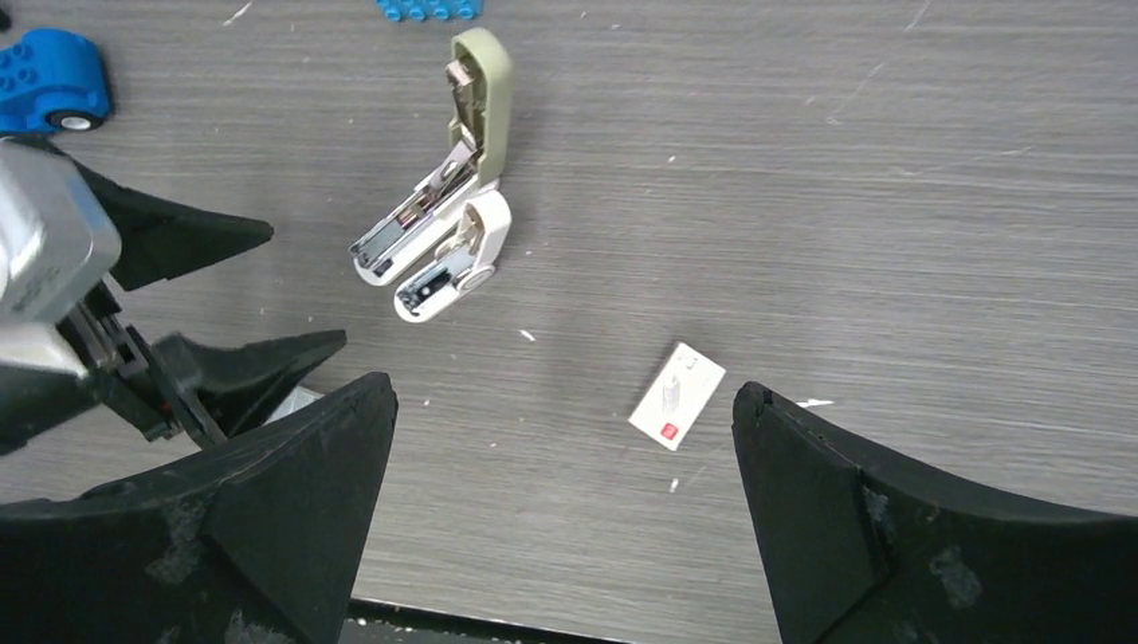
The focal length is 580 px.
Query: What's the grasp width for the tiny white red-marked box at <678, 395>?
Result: 3.2 centimeters.
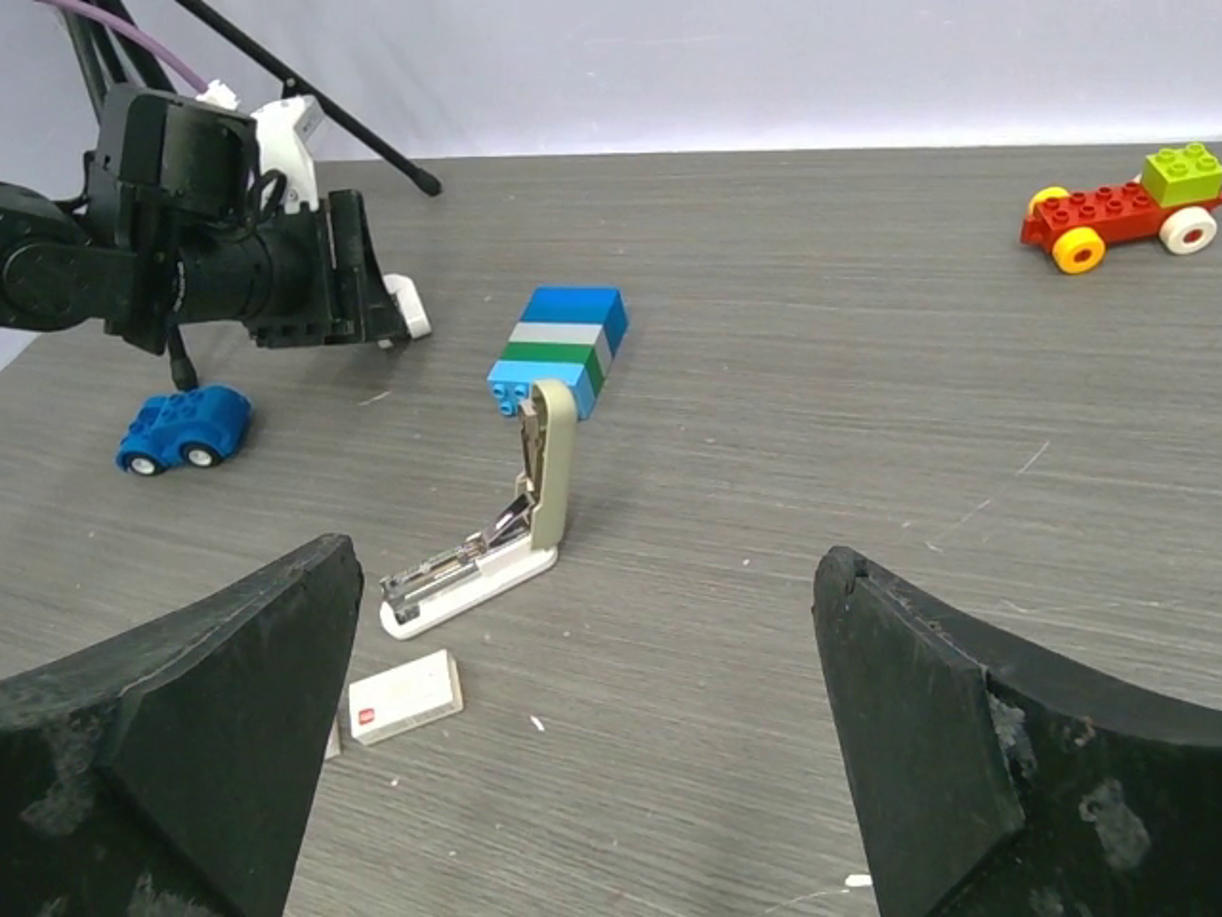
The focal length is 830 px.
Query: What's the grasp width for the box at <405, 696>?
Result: 3.2 centimeters.
